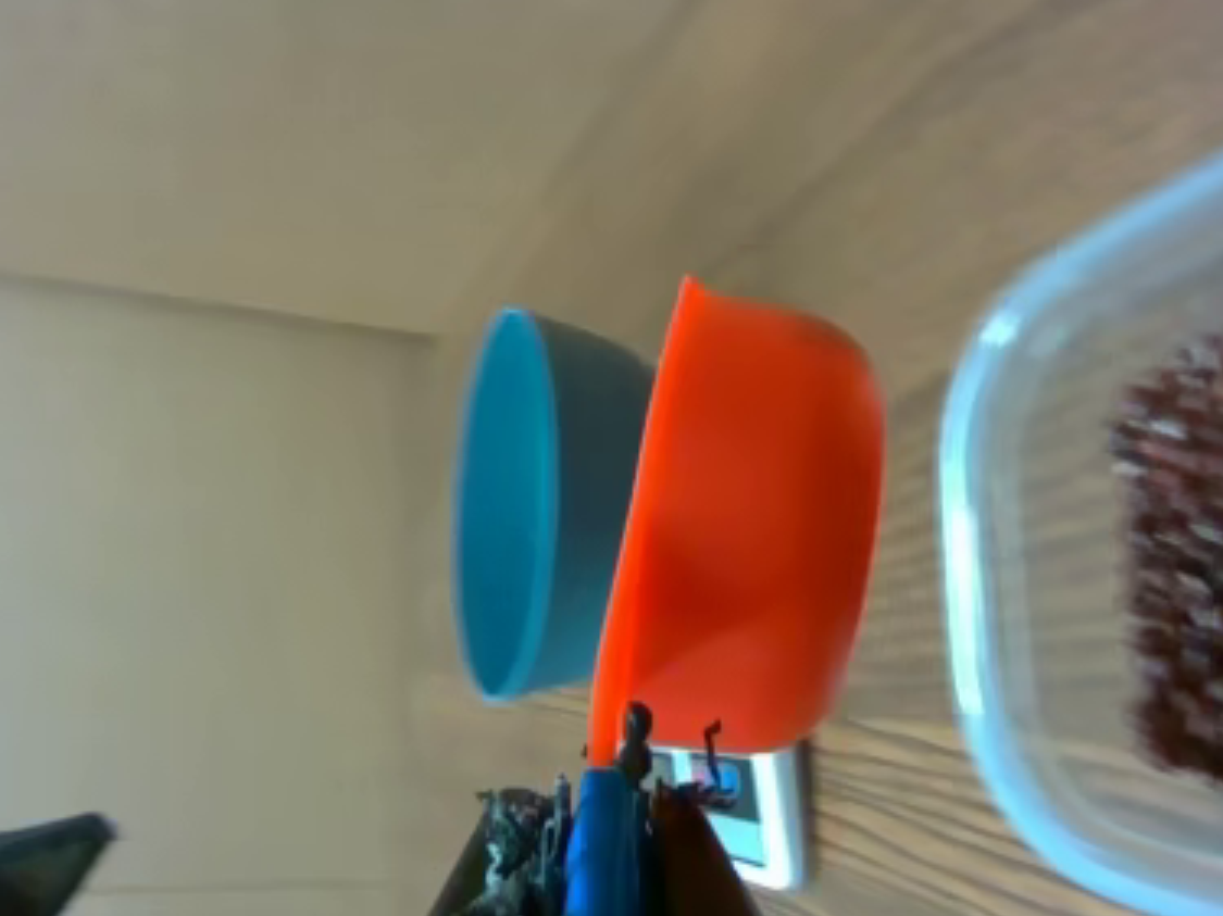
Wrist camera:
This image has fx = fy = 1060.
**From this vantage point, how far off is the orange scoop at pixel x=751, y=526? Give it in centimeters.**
Somewhere near 12.1 centimeters.

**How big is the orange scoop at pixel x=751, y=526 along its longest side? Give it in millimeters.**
I'd put the orange scoop at pixel x=751, y=526 at 52 millimeters.

